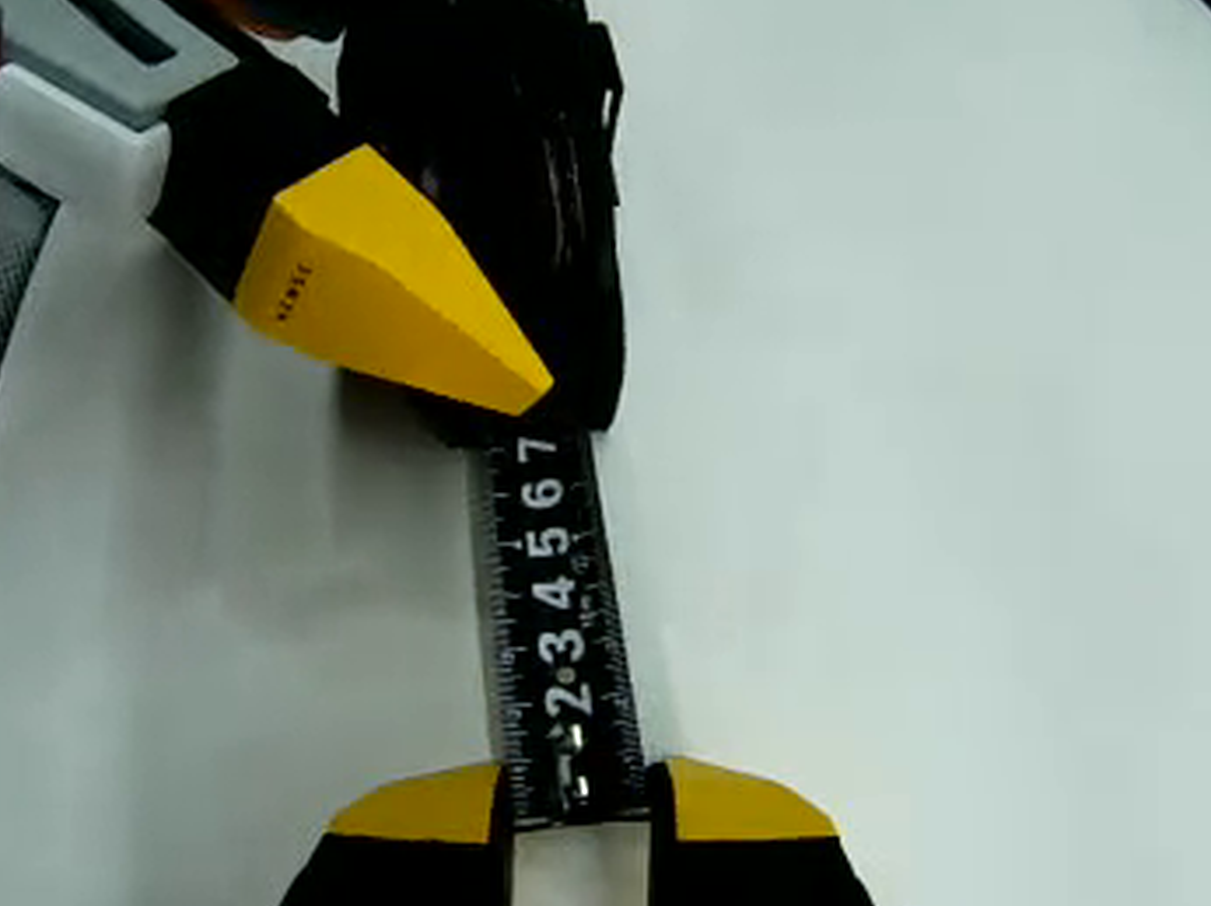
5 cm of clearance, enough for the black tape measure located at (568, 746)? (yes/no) Yes.
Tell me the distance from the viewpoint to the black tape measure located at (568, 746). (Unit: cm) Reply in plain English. The estimated depth of the black tape measure located at (568, 746) from the camera is 10.6 cm.
